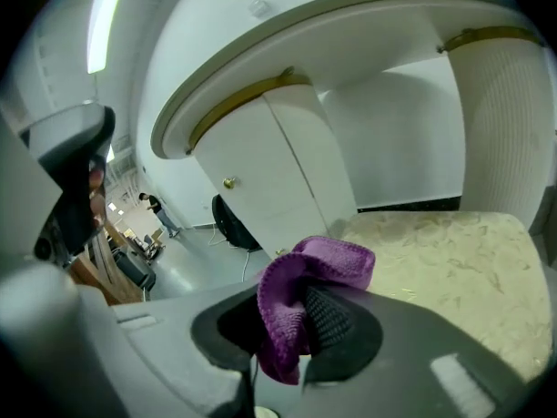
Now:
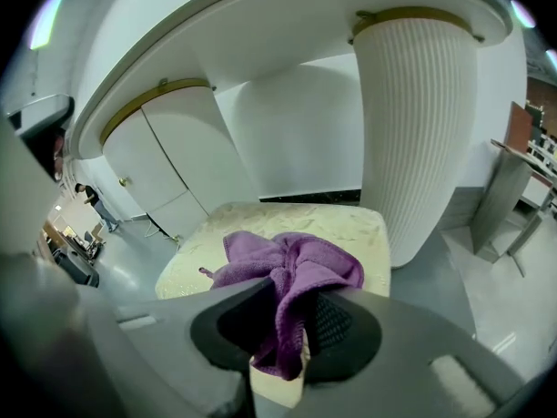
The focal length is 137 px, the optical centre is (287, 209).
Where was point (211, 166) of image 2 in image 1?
[333, 172]
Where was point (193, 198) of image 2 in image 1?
[316, 208]
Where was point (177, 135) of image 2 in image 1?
[306, 133]
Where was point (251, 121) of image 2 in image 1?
[337, 130]
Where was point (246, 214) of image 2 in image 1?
[412, 225]
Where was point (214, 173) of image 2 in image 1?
[334, 180]
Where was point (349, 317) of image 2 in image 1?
on the gripper
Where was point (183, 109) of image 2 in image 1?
[309, 106]
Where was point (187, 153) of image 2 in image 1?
[315, 155]
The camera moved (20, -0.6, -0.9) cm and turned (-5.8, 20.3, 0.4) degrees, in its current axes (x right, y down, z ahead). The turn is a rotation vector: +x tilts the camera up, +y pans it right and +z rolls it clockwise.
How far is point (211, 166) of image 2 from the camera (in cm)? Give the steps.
In image 1: (333, 172)
Lens distortion: too large to triangulate
Depth: about 33.5 cm
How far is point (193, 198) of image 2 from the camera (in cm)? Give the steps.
In image 1: (316, 208)
Lens distortion: too large to triangulate
Depth: about 31.6 cm
